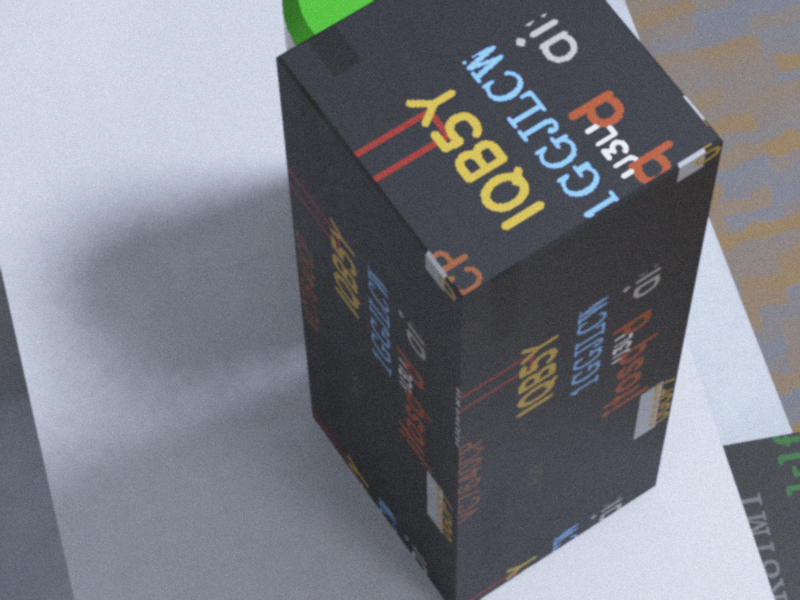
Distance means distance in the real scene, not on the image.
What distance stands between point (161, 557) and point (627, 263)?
20.2 cm

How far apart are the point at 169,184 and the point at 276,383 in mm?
72

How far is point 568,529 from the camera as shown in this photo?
736 mm

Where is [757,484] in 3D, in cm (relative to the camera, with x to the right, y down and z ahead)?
(14.4, 7.4, 109.4)

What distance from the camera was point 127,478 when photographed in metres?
0.76

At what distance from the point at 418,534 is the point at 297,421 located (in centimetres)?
6.0

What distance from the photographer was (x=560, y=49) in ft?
1.92

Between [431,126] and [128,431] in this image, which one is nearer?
[431,126]

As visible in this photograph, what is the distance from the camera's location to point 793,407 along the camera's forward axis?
1.81m

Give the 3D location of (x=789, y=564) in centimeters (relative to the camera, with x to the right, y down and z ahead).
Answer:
(15.5, 10.5, 107.9)

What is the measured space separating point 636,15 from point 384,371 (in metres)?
1.32

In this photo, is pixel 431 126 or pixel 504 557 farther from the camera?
pixel 504 557

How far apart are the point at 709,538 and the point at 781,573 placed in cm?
34.0

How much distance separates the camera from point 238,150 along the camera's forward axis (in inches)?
31.55

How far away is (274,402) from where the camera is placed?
76.6 cm

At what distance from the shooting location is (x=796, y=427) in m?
1.80

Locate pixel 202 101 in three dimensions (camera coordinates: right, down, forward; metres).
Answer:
(-0.059, -0.059, 0.809)

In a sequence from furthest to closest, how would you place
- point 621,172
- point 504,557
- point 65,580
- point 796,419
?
point 796,419
point 65,580
point 504,557
point 621,172

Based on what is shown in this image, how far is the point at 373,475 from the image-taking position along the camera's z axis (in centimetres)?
73.3

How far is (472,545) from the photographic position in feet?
2.29

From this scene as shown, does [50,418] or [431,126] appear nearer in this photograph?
[431,126]

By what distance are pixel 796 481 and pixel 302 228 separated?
48.9 cm

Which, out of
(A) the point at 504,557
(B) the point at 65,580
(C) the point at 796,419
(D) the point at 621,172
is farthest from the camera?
(C) the point at 796,419
